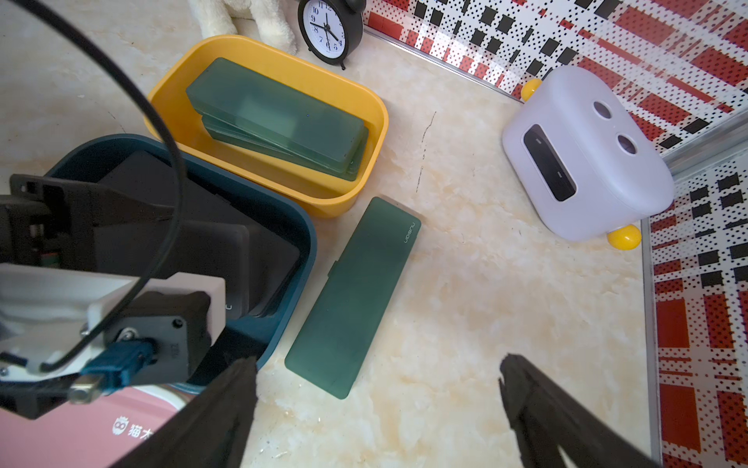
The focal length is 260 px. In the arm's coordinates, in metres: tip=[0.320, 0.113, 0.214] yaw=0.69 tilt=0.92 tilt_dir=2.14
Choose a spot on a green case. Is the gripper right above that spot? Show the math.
Green case: pixel (325, 356)
Spot straight below the gripper: (348, 370)
Offset right in the image ≈ -0.022 m
Offset up in the image ≈ 0.011 m
Image right, in the arm's axes = (cos(yaw), sin(yaw)) = (cos(0.69), sin(0.69)) = (0.771, 0.637)
Image up, in the arm's axes = (-sin(yaw), cos(yaw)) = (-0.637, 0.771)
Move = offset right × image right + offset up × image up = -0.022 × (0.771, 0.637) + 0.011 × (-0.637, 0.771) = (-0.024, -0.006) m
New position = tip + move = (0.320, 0.113) + (-0.024, -0.006) = (0.296, 0.107) m
Length of the move = √((-0.024)² + (-0.006)²) = 0.025 m
Lined up (within 0.02 m)? 0.025 ≥ 0.02, so no
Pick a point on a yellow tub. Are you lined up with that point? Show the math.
Yellow tub: pixel (167, 96)
Spot straight below the gripper: (348, 370)
Offset right in the image ≈ -0.223 m
Offset up in the image ≈ 0.256 m
Image right, in the arm's axes = (cos(yaw), sin(yaw)) = (cos(0.69), sin(0.69)) = (0.771, 0.637)
Image up, in the arm's axes = (-sin(yaw), cos(yaw)) = (-0.637, 0.771)
Move = offset right × image right + offset up × image up = -0.223 × (0.771, 0.637) + 0.256 × (-0.637, 0.771) = (-0.335, 0.055) m
New position = tip + move = (0.320, 0.113) + (-0.335, 0.055) = (-0.015, 0.168) m
Length of the move = √((-0.335)² + 0.055²) = 0.339 m
Lined up (within 0.02 m)? 0.339 ≥ 0.02, so no
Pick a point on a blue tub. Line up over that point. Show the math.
Blue tub: pixel (97, 156)
Spot straight below the gripper: (348, 370)
Offset right in the image ≈ -0.262 m
Offset up in the image ≈ 0.175 m
Image right, in the arm's axes = (cos(yaw), sin(yaw)) = (cos(0.69), sin(0.69)) = (0.771, 0.637)
Image up, in the arm's axes = (-sin(yaw), cos(yaw)) = (-0.637, 0.771)
Move = offset right × image right + offset up × image up = -0.262 × (0.771, 0.637) + 0.175 × (-0.637, 0.771) = (-0.313, -0.032) m
New position = tip + move = (0.320, 0.113) + (-0.313, -0.032) = (0.007, 0.081) m
Length of the move = √((-0.313)² + (-0.032)²) = 0.315 m
Already lined up (within 0.02 m)? 0.315 ≥ 0.02, so no
